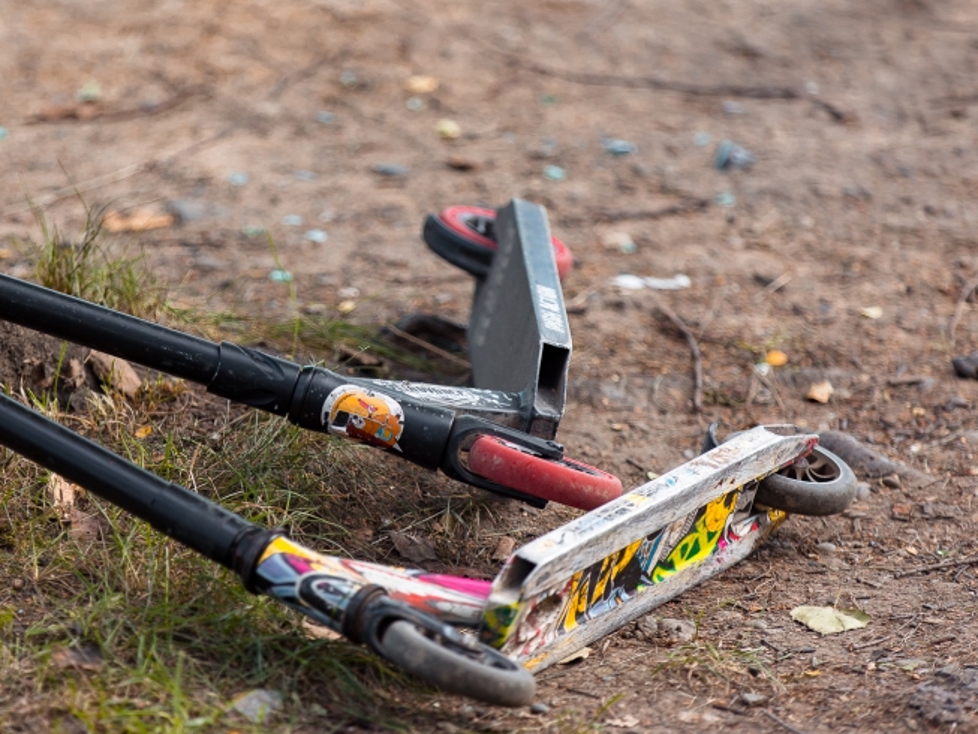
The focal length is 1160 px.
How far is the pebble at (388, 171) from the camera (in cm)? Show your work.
Opposite edges: (372, 169), (408, 171)
Physical size ≈ 14.6 cm
Size in the image = √((408 - 372)² + (171 - 169)²) = 36 px
Depth = focal length × physical size / size in the image = 1160 × 14.6 / 36 = 470.4 cm
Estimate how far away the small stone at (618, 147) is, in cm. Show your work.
Opposite edges: (603, 147), (636, 147)
Physical size ≈ 14.0 cm
Size in the image = 636 - 603 = 33 px
Depth = focal length × physical size / size in the image = 1160 × 14.0 / 33 = 492.1 cm
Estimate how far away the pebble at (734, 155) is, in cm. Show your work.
Opposite edges: (714, 160), (754, 160)
Physical size ≈ 16.3 cm
Size in the image = 754 - 714 = 40 px
Depth = focal length × physical size / size in the image = 1160 × 16.3 / 40 = 472.7 cm
